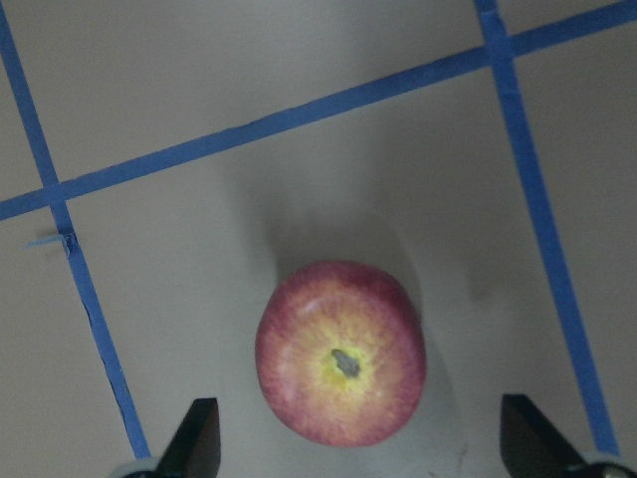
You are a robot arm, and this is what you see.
gap between jaw tips and the maroon apple at (341, 363)? Answer in a sentence.
The Euclidean distance from the gripper fingertips to the maroon apple at (341, 363) is 28 mm.
